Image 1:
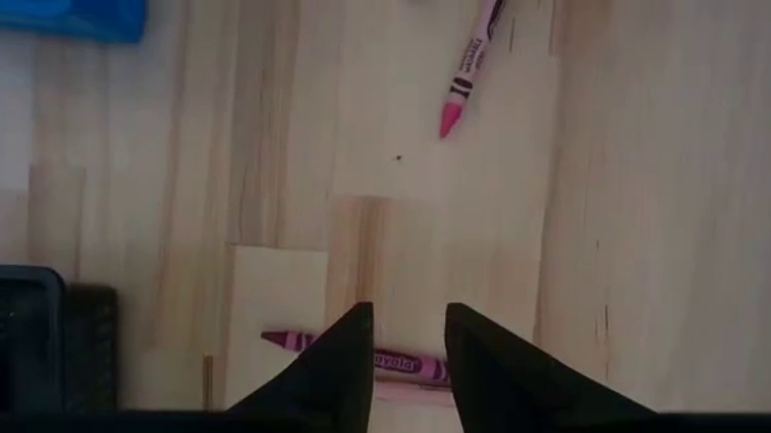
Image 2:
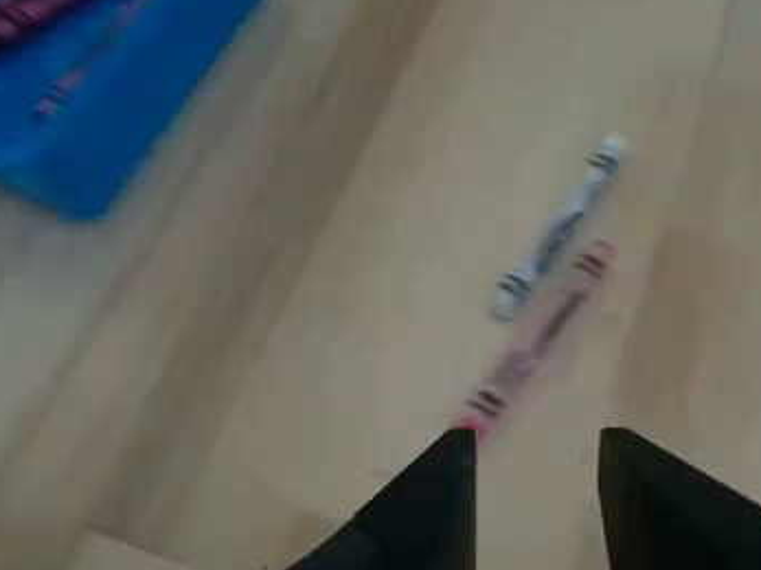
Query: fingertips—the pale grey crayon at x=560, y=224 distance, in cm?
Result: 15.1 centimeters.
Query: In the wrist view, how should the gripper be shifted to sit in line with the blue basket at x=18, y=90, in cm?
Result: Left: 17.0 centimeters, up: 5.3 centimeters.
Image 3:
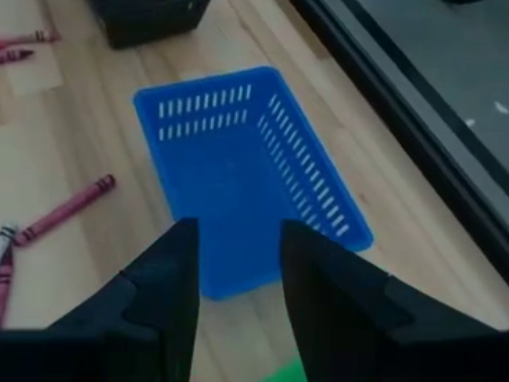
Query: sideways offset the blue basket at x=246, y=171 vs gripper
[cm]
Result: Right: 2.5 centimeters.
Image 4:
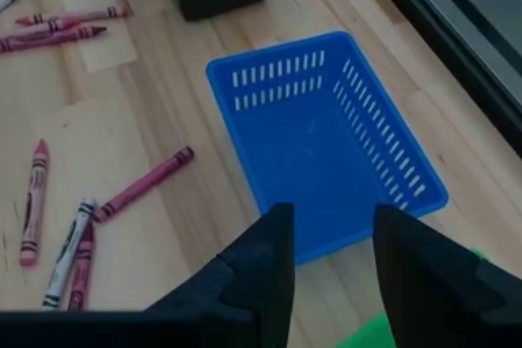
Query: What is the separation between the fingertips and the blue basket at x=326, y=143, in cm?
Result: 24.2 centimeters.
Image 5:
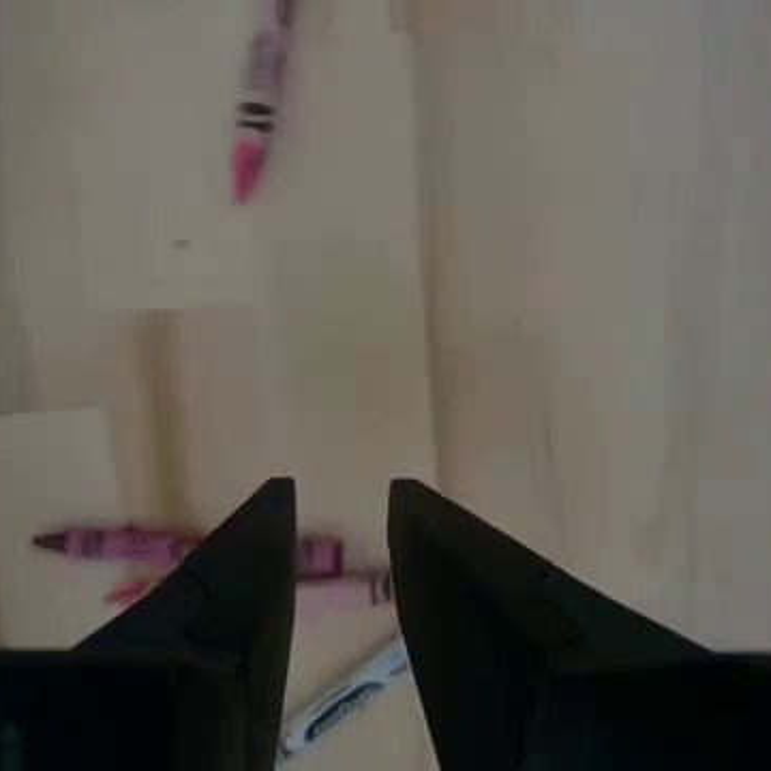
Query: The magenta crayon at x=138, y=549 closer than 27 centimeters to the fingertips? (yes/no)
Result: Yes.
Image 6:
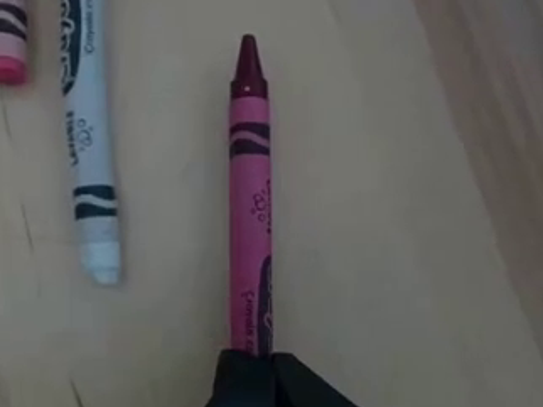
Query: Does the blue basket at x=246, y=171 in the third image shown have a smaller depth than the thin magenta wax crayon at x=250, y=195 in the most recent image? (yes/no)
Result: No.
